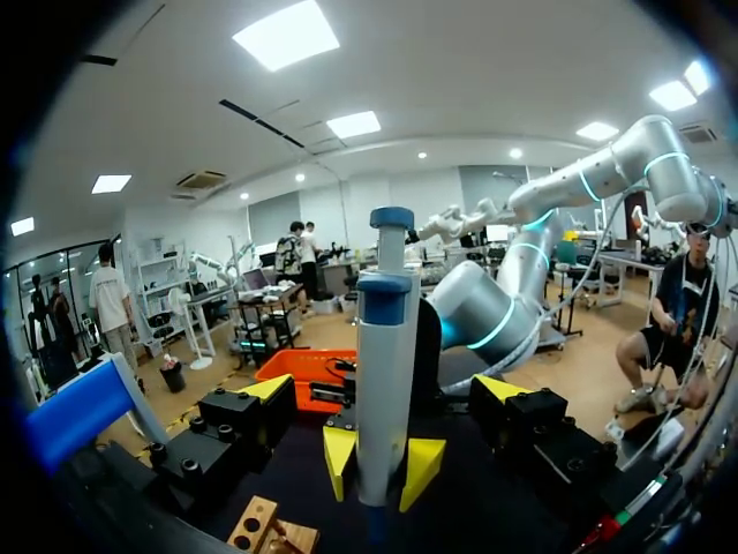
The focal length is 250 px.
range to the spot at 549,369 ... 1.55 metres
the spot at 172,298 to the spot at 466,224 dist ... 3.09 metres
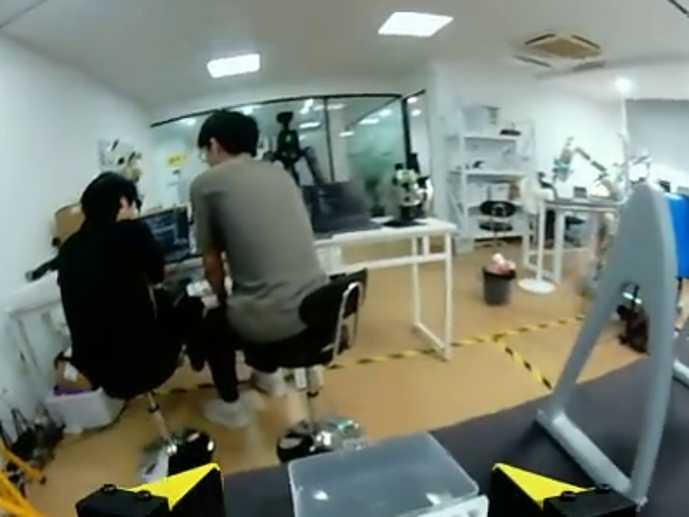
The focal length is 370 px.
range to the spot at 229,469 ... 1.23 metres
the spot at 577,327 to the spot at 245,181 dist ... 2.26 metres
